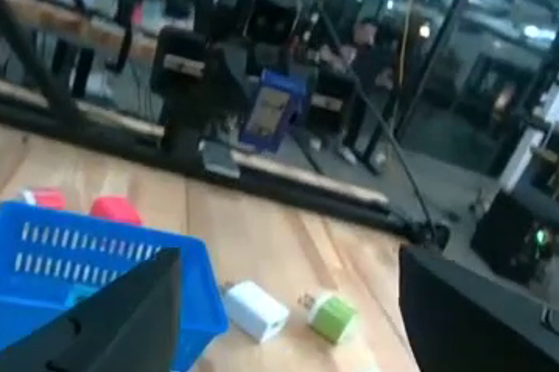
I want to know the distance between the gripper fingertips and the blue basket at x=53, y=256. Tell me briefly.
Around 314 millimetres to the blue basket.

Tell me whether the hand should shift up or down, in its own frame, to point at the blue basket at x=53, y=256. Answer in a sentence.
It's down in the gripper's frame.

